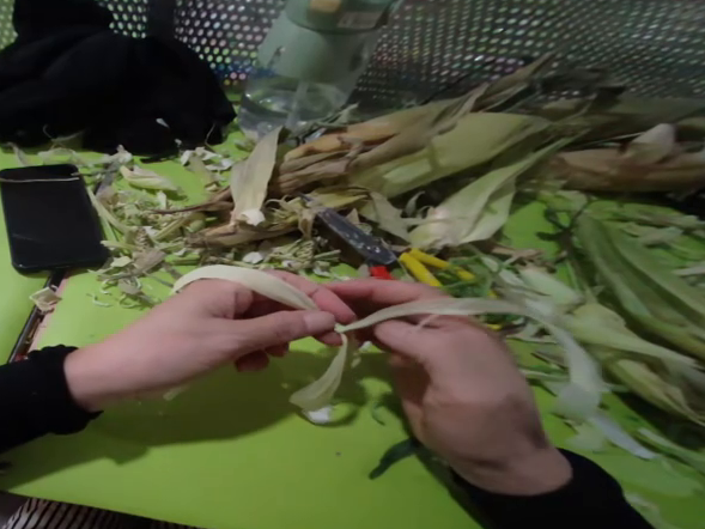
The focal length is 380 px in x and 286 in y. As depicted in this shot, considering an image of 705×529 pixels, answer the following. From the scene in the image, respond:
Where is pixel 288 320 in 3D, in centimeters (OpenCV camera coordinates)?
(-2.5, 3.4, 19.6)

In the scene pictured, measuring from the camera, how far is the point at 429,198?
1.537ft

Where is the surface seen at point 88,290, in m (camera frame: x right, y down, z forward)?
(-0.183, 0.018, 0.248)

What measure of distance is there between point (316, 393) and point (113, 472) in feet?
0.44

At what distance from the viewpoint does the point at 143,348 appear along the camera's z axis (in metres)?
0.15

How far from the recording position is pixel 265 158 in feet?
1.20

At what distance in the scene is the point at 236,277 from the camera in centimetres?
19.6

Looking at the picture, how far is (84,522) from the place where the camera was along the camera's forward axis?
307 millimetres

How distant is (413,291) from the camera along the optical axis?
0.22m

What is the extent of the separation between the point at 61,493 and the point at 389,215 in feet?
1.23

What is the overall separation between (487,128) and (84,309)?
1.328ft

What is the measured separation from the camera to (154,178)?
1.182ft

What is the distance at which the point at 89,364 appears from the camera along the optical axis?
0.441 ft

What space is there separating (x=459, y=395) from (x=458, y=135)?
0.33 metres

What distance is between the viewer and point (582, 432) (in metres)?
0.35

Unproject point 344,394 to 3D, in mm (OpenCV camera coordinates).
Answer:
(1, 116, 284)
